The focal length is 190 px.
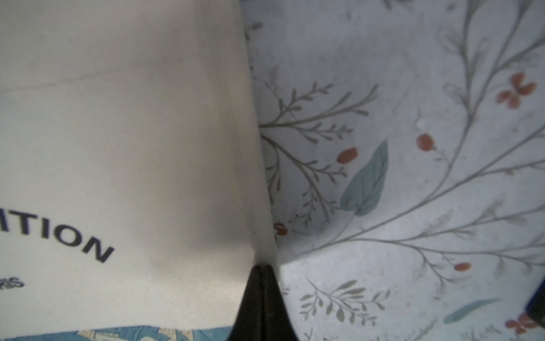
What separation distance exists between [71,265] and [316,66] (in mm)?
143

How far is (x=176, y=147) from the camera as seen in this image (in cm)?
7.7

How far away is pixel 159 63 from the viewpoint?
0.07 metres

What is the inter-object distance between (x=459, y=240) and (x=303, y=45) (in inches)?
4.43

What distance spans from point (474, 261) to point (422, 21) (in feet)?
0.36

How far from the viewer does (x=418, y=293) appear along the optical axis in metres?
0.10

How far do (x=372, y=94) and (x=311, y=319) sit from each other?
0.390 feet

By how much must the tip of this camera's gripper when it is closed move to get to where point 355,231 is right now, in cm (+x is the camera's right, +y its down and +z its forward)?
(4.4, -2.2, -0.3)

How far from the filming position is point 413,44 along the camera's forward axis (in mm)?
66

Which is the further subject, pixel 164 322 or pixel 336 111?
pixel 164 322

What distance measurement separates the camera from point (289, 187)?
85 mm

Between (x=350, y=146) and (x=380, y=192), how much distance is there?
26mm

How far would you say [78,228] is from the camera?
89 mm

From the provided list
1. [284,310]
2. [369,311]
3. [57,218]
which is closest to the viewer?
[284,310]

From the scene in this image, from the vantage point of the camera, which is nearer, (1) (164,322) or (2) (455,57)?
(2) (455,57)

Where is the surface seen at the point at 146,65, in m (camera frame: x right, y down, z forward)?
(-0.042, -0.033, 0.067)

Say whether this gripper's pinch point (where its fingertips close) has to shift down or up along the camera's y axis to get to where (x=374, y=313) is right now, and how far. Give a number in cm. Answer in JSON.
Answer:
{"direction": "down", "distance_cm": 2.9}

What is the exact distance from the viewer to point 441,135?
3.02 inches

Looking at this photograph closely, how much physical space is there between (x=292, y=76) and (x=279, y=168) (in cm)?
3.4

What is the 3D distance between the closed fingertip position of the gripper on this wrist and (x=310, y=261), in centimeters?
2.4

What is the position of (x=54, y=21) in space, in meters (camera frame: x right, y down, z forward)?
(-0.070, -0.045, 0.063)

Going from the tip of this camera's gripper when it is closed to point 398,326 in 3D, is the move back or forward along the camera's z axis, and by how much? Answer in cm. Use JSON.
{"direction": "forward", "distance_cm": 2.0}

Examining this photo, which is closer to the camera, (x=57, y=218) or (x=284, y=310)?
(x=284, y=310)

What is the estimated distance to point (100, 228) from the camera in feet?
0.29

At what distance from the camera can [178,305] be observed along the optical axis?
0.10 metres

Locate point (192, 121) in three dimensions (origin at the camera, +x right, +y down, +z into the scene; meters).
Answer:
(-0.028, -0.016, 0.074)

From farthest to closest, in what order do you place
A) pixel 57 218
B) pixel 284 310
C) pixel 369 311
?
pixel 369 311 → pixel 57 218 → pixel 284 310
